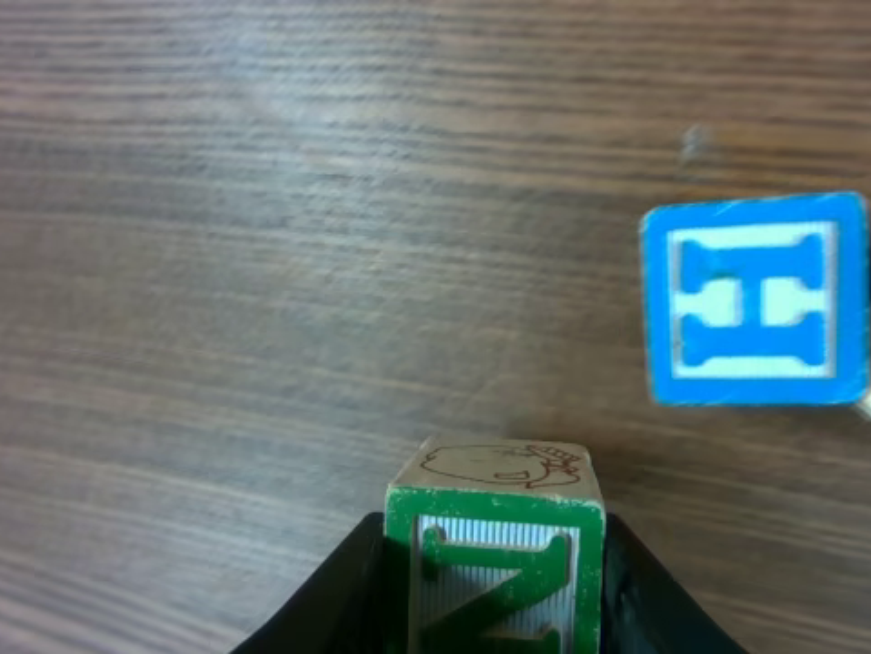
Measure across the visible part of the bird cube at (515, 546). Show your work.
Physical size ≈ 2.9 cm
Endpoints: (387, 546), (601, 546)
Size in pixels = 601 − 387 = 214 px
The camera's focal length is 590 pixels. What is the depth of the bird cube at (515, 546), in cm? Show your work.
Depth = focal length × physical size / size in pixels = 590 × 2.9 / 214 = 8.0 cm
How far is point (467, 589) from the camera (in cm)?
8.1
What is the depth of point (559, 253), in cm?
12.2
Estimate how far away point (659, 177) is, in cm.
11.5
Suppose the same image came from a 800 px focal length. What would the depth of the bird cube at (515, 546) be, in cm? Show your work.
Depth = focal length × physical size / size in pixels = 800 × 2.9 / 214 = 10.8 cm
